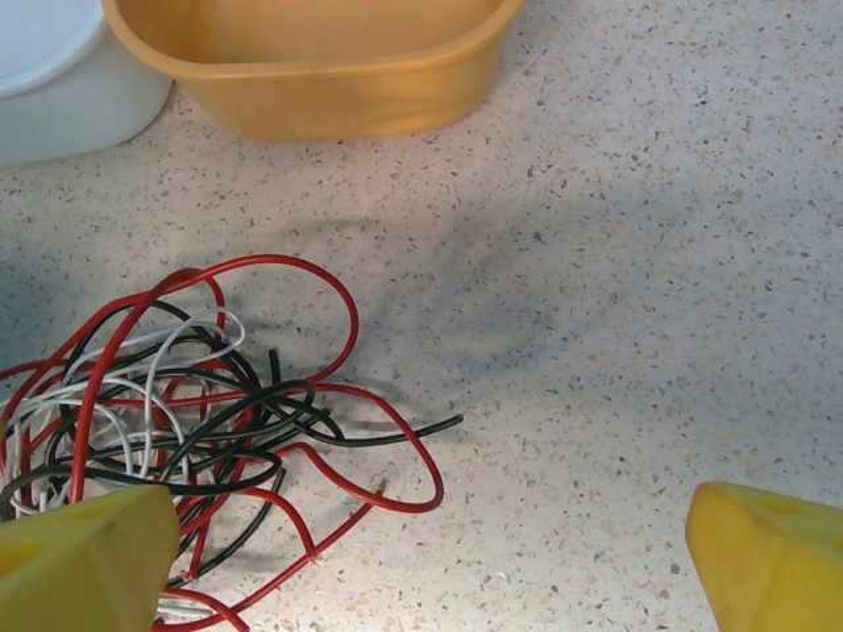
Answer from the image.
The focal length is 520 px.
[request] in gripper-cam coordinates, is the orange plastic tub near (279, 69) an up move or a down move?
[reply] up
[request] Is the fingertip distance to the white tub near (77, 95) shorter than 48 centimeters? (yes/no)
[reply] yes
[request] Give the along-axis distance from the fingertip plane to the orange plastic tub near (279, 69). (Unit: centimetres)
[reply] 13.0 centimeters
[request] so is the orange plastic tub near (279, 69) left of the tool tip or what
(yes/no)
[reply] yes
